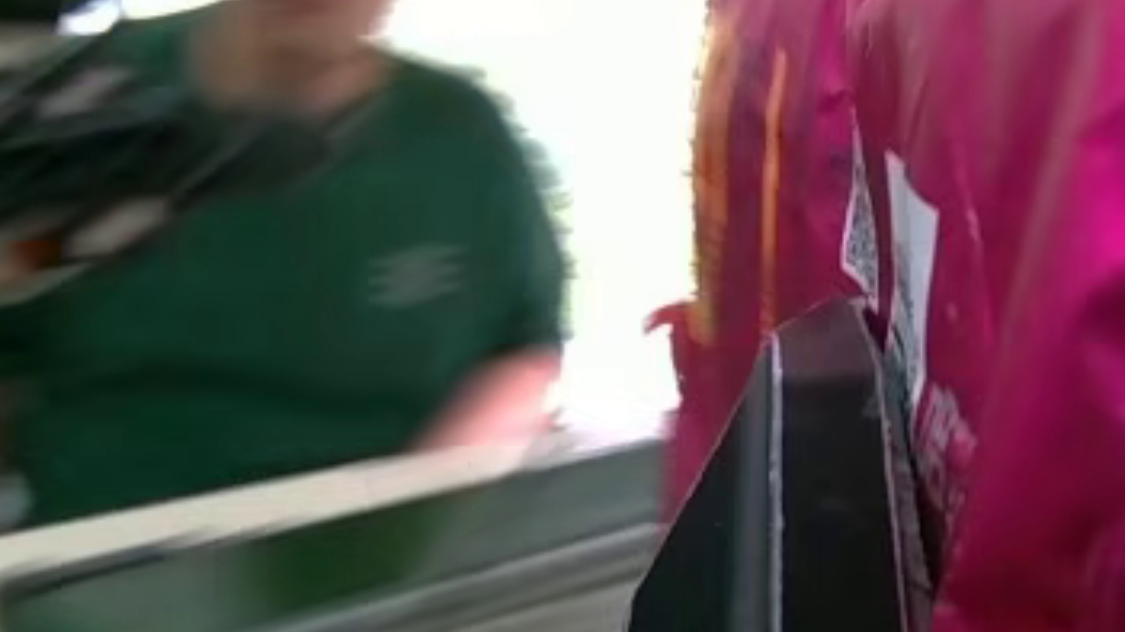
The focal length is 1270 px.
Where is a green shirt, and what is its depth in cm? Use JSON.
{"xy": [290, 332], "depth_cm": 93.2}
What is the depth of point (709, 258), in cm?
14.9
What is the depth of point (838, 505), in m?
0.070
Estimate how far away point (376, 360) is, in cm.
96.7
